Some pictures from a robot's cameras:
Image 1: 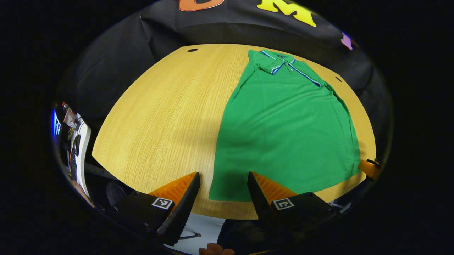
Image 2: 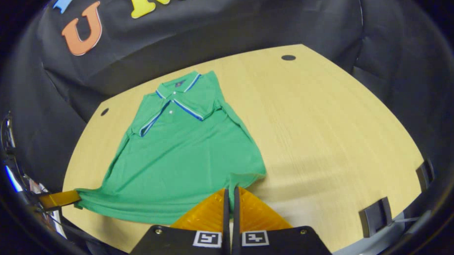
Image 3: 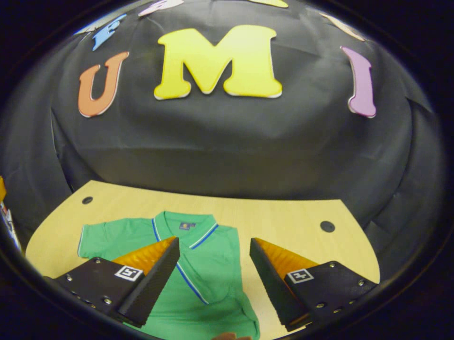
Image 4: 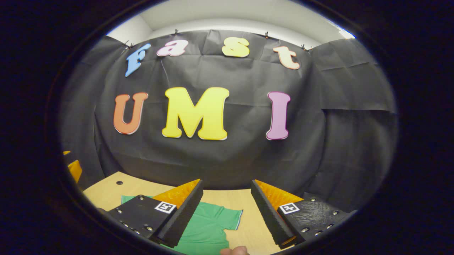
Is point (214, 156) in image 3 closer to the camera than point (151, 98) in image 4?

Yes.

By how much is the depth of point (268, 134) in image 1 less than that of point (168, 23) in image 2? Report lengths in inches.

11.5

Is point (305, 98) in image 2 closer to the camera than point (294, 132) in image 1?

No.

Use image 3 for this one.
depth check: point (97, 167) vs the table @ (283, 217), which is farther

point (97, 167)

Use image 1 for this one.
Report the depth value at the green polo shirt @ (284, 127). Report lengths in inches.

6.9

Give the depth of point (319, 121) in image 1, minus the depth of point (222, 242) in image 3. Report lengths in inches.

-5.5

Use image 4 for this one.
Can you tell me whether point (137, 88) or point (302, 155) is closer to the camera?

point (137, 88)

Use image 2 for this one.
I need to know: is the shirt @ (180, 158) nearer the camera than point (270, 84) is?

Yes.

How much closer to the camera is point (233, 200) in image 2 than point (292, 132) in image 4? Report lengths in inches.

20.0

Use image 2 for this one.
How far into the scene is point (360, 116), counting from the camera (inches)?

10.5

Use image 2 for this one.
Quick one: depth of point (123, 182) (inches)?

11.5

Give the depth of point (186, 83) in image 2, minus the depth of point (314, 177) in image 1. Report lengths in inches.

15.5

